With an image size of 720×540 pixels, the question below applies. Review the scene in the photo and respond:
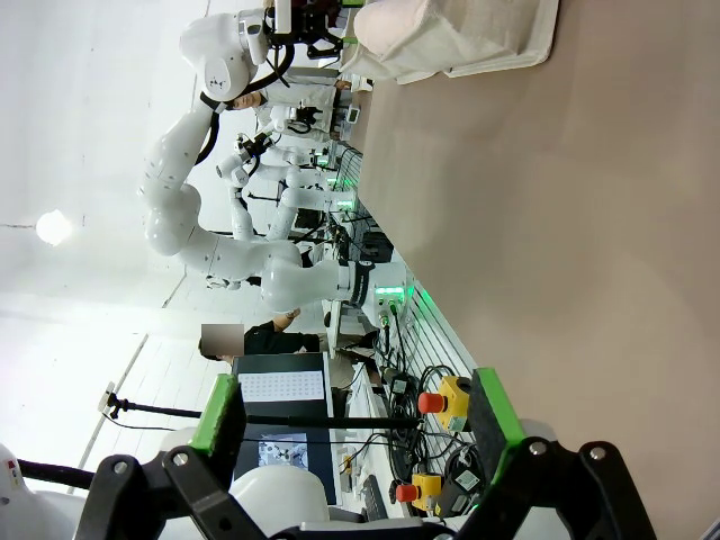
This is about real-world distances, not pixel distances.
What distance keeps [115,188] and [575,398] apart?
497.0cm

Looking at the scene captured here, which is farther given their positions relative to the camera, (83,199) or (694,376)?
(83,199)

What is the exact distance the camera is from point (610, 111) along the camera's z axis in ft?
0.805

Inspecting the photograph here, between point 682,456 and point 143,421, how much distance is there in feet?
10.432

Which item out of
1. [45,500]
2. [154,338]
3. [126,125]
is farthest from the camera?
[126,125]

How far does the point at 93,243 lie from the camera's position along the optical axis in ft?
13.580

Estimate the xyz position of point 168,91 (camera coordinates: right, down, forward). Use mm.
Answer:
(-2199, -2119, 3977)

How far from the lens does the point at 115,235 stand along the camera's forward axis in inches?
165.84

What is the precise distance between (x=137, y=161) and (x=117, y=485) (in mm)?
4916

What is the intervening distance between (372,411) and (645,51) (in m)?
1.190

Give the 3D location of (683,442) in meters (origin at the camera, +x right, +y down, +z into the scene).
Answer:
(0.180, 0.092, 0.163)

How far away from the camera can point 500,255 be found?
0.403 m

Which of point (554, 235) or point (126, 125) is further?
point (126, 125)

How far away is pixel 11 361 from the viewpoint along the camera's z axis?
2700 mm

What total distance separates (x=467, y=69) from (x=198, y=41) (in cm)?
48.7

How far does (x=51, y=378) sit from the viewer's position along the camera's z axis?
8.959 feet

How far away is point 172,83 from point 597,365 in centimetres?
493.5

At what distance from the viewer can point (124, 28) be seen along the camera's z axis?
3543 mm

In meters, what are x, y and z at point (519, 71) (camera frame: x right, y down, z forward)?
(0.167, -0.217, 0.372)

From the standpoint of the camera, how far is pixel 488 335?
1.336 feet

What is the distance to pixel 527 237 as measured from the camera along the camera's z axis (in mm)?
354

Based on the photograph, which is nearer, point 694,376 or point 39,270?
point 694,376

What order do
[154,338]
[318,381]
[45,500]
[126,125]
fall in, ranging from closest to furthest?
1. [45,500]
2. [318,381]
3. [154,338]
4. [126,125]
